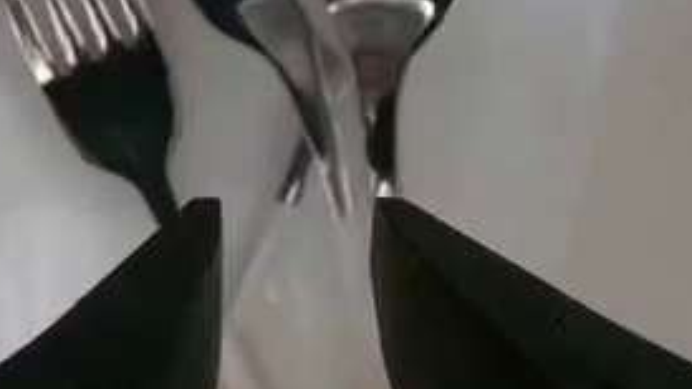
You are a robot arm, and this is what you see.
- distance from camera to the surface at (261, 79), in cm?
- 14.4 centimeters or so.
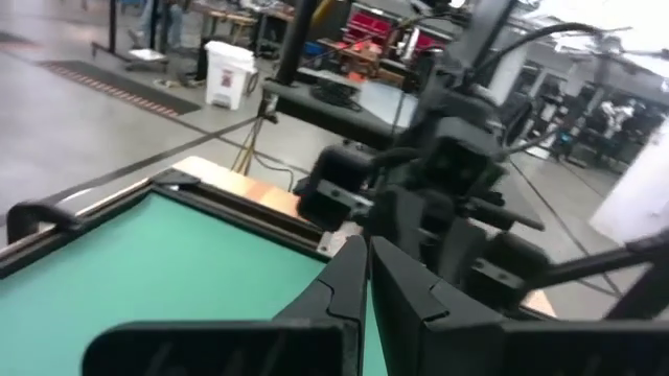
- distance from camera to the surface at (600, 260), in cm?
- 44.6 centimeters or so.
